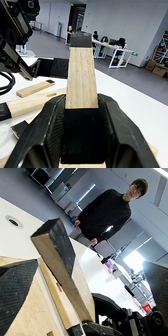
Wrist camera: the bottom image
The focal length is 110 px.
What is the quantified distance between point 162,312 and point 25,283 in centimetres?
8.9

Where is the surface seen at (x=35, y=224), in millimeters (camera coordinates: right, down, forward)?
(-220, -122, 510)

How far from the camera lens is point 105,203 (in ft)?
4.450

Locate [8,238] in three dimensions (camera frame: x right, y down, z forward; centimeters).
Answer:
(-21.0, -3.8, 31.7)

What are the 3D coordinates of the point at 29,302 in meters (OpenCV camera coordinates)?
(-0.098, 0.092, 0.197)

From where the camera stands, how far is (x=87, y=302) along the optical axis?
0.098 m

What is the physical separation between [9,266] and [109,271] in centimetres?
120.7

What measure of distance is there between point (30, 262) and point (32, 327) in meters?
0.148

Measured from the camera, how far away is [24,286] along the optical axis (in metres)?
0.074

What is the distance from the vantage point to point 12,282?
6.4 centimetres

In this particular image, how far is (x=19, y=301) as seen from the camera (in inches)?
2.68

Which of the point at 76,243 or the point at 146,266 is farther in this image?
the point at 76,243

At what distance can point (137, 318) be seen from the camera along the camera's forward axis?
0.167 metres

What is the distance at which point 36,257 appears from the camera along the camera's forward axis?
0.350 meters

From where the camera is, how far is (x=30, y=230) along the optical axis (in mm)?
442

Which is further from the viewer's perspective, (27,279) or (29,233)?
(29,233)

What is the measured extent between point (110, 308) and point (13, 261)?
21.4cm

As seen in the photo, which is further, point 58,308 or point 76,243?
point 76,243

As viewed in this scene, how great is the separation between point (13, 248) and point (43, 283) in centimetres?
12.6

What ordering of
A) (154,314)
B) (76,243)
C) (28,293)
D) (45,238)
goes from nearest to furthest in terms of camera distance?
(45,238)
(154,314)
(28,293)
(76,243)

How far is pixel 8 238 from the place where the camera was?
0.314m

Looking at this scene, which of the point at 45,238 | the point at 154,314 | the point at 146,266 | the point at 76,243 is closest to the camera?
the point at 45,238

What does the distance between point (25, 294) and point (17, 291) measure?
10 mm
